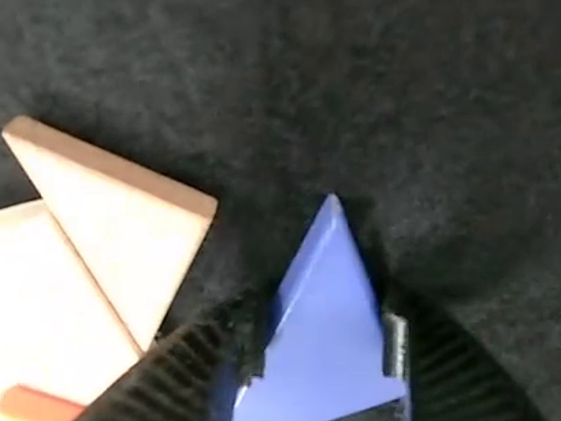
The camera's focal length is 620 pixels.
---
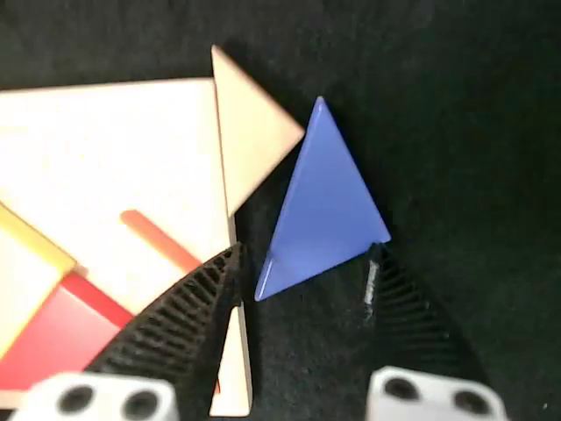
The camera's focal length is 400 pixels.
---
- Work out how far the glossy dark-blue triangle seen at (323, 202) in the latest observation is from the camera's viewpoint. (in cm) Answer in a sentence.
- The depth is 12.2 cm.
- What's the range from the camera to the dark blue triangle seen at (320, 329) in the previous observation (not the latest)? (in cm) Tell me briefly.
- Roughly 11.9 cm from the viewpoint.
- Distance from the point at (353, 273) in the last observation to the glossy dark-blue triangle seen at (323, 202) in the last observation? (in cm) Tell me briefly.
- approx 2.9 cm
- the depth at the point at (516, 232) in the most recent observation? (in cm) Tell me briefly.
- 12.5 cm from the camera.
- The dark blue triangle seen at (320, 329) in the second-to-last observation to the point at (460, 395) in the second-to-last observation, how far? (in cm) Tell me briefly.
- Around 3.2 cm, point to point.
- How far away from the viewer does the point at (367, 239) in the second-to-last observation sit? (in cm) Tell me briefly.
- Roughly 11.6 cm from the viewpoint.
